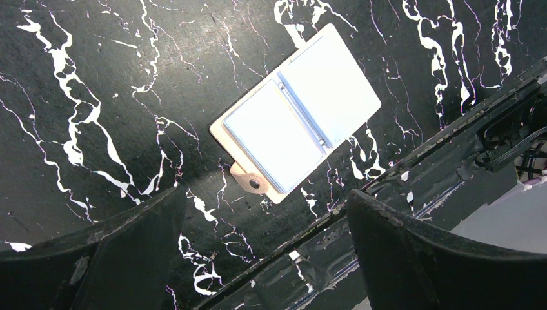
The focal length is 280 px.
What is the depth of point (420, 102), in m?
0.326
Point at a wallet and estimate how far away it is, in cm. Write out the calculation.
Location: (300, 112)
Edges: (232, 174), (358, 65)
Span in pixels = √((358 - 232)² + (174 - 65)²) = 167 px
True span ≈ 16.8 cm
Depth = focal length · true span / span in pixels = 280 · 16.8 / 167 = 28.2 cm
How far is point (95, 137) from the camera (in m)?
0.225
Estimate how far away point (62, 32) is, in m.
0.206
